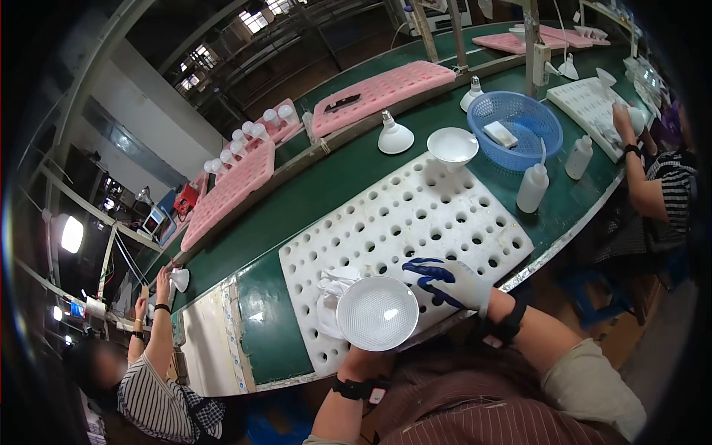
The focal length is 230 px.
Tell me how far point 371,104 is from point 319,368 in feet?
2.52

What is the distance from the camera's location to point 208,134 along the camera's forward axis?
1.81m

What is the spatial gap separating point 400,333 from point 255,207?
0.73 metres

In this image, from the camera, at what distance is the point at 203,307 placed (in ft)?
2.33

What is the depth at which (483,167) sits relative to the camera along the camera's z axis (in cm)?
54.2

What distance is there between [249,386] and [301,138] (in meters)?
0.97

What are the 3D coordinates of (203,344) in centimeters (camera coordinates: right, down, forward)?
(-57.6, 43.4, 63.2)

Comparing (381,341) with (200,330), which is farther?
(200,330)

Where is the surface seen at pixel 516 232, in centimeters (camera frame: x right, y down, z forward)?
(34.0, 0.6, 40.2)

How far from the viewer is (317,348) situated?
17.96 inches

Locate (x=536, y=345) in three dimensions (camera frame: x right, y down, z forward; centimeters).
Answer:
(28.1, 18.2, 23.8)

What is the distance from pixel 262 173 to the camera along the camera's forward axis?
70.7 cm

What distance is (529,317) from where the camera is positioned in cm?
25.3

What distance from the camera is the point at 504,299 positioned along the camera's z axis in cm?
28.2

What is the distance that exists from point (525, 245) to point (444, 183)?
0.806 ft

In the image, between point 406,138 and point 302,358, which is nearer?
point 302,358

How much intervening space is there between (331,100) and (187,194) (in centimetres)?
91.1

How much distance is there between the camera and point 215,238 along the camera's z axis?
0.84 meters

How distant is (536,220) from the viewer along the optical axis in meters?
0.42

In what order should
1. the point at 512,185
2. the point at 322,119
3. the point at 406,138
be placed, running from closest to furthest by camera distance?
the point at 512,185
the point at 406,138
the point at 322,119

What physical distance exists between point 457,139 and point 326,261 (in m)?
0.44

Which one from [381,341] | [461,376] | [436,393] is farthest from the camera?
[461,376]

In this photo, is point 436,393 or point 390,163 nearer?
point 436,393
